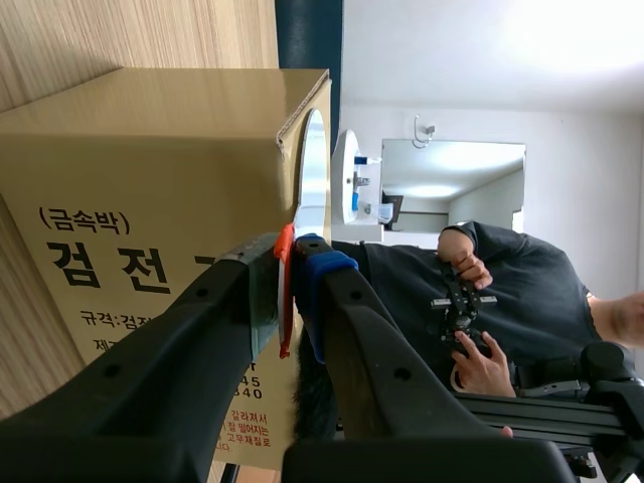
Input: In this photo, does point <263, 87> lie less than 0.8 feet from the point the shot was taken from? (yes/no)
Output: Yes.
Input: Find the depth of point <542, 34>.
Output: Somewhere near 5.8 feet.
Input: How far away from the viewer does point <610, 240> sit?
Output: I'd say 8.0 feet.
Input: how about point <386, 232>, is it farther than 6 feet from the camera
(yes/no)
Output: Yes.
Input: Can you tell me whether point <98, 263> or point <359, 172> is closer to the camera?
Output: The closer one is point <98, 263>.
Input: I need to know: is point <626, 86> over 3.7 feet from the camera? (yes/no)
Output: Yes.
Input: Estimate the distance that separates point <626, 86> and point <542, 34>.
Output: About 2.5 feet apart.
